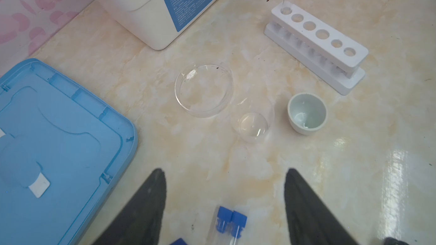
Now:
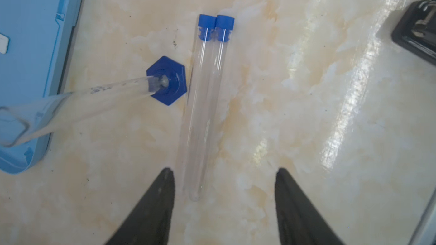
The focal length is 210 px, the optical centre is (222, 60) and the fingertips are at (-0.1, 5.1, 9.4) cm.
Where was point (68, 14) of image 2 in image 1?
[115, 177]
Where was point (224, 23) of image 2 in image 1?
[238, 219]
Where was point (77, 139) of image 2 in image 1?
out of view
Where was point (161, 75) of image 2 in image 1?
out of view
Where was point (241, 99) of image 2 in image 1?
out of view
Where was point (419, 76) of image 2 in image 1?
out of view
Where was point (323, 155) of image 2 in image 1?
out of view
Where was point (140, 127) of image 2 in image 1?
out of view
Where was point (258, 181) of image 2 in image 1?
out of view
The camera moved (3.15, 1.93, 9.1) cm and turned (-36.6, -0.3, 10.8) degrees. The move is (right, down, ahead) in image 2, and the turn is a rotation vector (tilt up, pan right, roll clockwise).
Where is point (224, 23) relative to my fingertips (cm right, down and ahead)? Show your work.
Match in image 1: (238, 219)
Lens distortion: small, but non-square pixels can throw off triangulation
Depth by eye ≈ 17.6 cm
Right of the camera ≈ 0.2 cm
Down from the camera ≈ -2.9 cm
Offset = (right, down, depth) - fingertips = (0.2, -2.9, 17.6) - (-0.1, 5.1, 9.4) = (0.3, -8.0, 8.2) cm
Would the fingertips close on that exact spot? no
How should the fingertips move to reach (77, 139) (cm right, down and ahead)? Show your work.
Match in image 1: out of view, so can't triangulate
Depth by eye ≈ 23.0 cm
Right of the camera ≈ -15.9 cm
Down from the camera ≈ 8.2 cm
Offset = (right, down, depth) - fingertips = (-15.9, 8.2, 23.0) - (-0.1, 5.1, 9.4) = (-15.8, 3.1, 13.6) cm
Would the fingertips close on that exact spot? no
